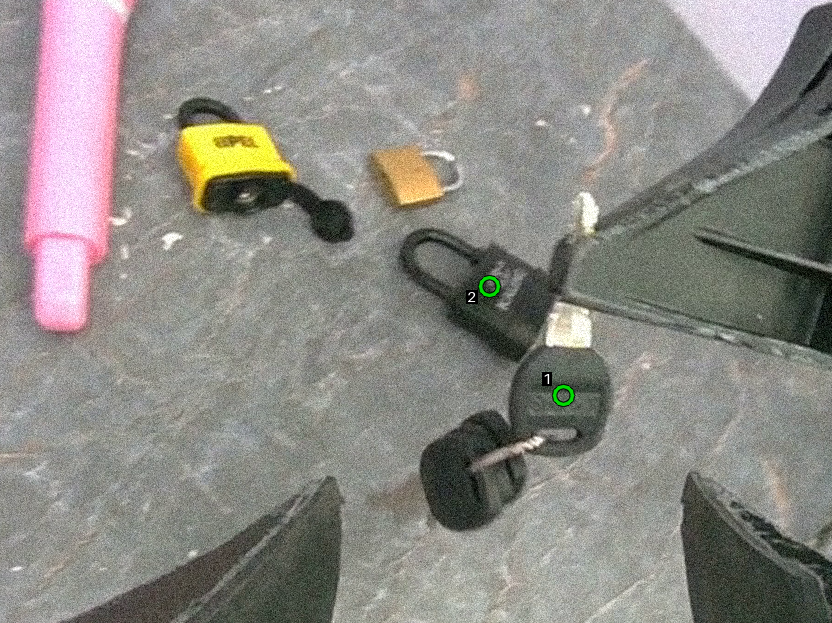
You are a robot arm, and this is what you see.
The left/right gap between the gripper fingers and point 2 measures 1.5 centimeters to the left.
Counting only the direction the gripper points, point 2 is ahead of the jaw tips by 24.1 centimeters.
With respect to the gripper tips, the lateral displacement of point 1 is 1.2 centimeters to the right.
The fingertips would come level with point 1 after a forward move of 4.6 centimeters.
